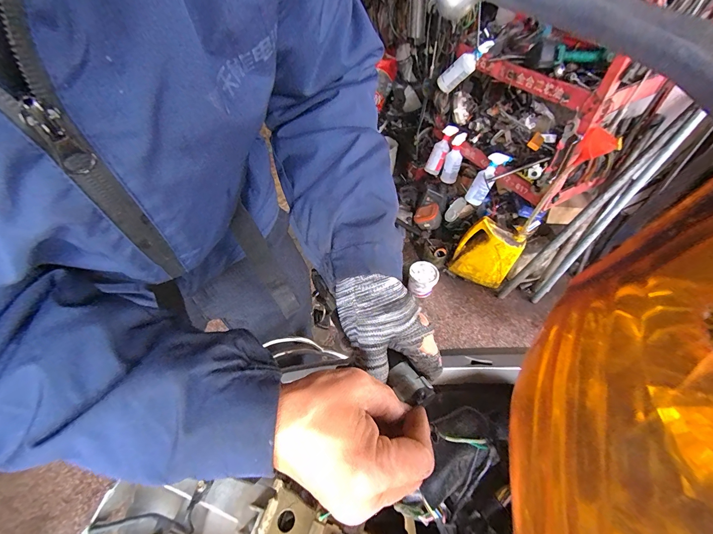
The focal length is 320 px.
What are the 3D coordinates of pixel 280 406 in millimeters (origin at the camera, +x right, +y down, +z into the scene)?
(-47, 87, 198)

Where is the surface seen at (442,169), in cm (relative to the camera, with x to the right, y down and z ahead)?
(39.9, -44.9, 146.3)

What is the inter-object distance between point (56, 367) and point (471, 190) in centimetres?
135.9

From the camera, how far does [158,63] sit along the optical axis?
0.422 ft

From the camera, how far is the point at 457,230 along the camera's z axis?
1.56 meters

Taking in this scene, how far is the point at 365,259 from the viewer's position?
254 millimetres

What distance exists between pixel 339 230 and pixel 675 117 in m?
1.26

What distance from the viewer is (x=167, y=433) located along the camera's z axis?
0.611 ft

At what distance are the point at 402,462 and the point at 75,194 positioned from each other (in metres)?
0.21

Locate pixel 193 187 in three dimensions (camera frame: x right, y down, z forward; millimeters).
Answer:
(-88, -43, 173)

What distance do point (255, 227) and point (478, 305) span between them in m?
1.13

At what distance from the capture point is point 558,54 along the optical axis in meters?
0.98

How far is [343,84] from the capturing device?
0.28 meters

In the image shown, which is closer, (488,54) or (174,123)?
(174,123)

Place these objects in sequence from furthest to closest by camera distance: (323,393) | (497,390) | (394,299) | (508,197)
1. (508,197)
2. (497,390)
3. (394,299)
4. (323,393)

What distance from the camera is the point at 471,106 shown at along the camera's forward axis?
137.6cm

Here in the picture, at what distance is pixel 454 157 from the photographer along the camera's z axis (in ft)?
4.67

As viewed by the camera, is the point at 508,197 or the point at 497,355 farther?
the point at 508,197

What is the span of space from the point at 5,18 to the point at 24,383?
0.18 m

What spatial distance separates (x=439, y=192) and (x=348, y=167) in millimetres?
1413

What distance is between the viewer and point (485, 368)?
1.146ft

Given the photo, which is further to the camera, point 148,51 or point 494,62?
point 494,62

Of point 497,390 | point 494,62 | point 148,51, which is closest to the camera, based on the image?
point 148,51
